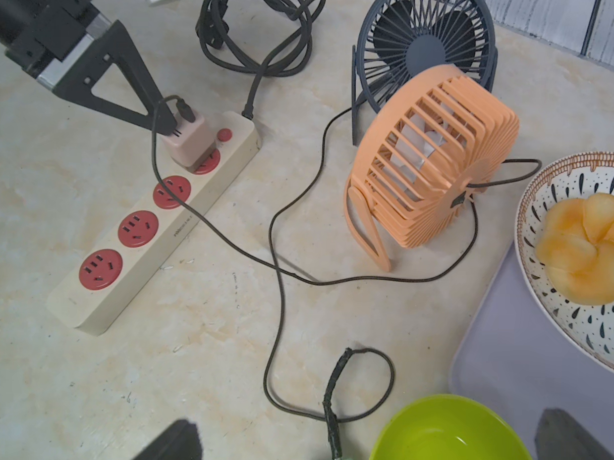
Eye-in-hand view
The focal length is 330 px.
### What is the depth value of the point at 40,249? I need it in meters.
0.381m

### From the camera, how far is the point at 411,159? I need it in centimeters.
23.1cm

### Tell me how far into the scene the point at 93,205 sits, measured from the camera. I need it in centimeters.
39.6cm

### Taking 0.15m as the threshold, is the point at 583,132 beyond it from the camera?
yes

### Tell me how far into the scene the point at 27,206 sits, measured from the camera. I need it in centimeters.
40.8cm

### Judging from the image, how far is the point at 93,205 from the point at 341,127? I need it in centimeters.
28.4cm

